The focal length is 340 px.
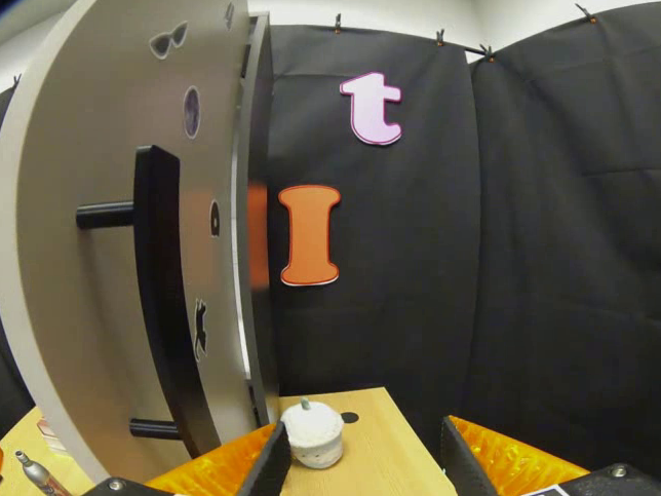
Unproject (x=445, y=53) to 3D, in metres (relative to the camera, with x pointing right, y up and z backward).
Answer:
(0.439, 0.912, -1.052)

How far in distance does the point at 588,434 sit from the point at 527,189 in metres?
0.849

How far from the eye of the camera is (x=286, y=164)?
98.5 centimetres

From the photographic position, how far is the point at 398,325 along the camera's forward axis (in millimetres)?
1052

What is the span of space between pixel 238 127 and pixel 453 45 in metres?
1.162

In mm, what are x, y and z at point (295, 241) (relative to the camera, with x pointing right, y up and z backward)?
(-108, 22, -991)

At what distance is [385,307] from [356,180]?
0.479 m

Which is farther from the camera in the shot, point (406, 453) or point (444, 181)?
point (444, 181)

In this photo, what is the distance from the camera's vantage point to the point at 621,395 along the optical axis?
454 millimetres

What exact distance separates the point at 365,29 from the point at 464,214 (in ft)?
2.996

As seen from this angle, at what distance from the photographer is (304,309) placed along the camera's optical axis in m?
1.013

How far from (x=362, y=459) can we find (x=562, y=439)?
1.895 ft

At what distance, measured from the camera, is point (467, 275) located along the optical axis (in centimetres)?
106.7

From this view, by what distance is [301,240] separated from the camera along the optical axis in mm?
993

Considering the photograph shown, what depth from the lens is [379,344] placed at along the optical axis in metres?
1.047

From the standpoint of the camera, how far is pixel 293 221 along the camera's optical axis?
0.985m

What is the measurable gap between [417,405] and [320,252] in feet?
2.445

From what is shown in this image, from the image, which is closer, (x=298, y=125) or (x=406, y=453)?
(x=406, y=453)

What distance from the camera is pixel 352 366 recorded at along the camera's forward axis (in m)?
1.040

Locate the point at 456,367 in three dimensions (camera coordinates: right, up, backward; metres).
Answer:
(0.465, -0.499, -1.075)

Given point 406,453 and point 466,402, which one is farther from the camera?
point 466,402
